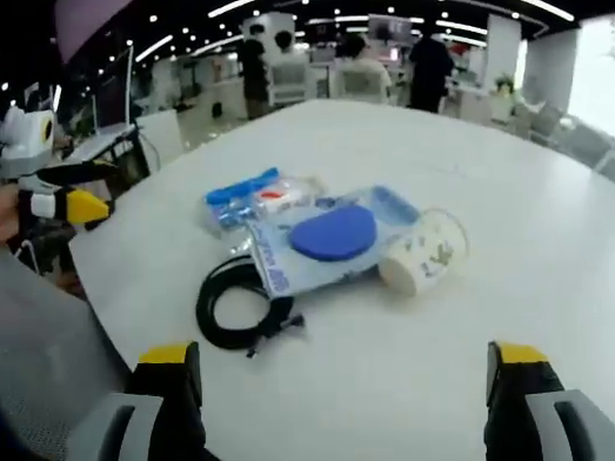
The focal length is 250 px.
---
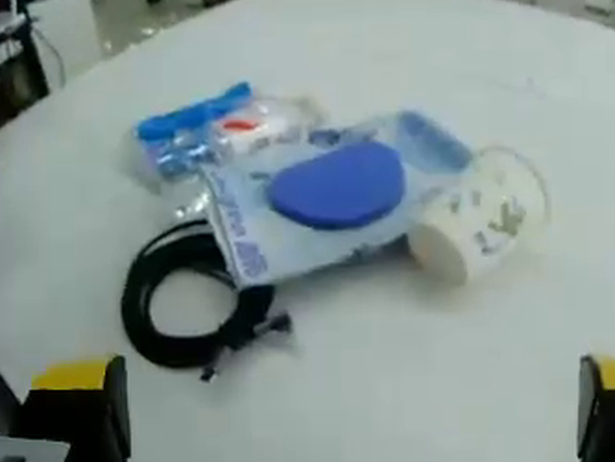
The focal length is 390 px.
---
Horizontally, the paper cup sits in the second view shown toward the right.
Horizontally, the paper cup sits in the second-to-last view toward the right.
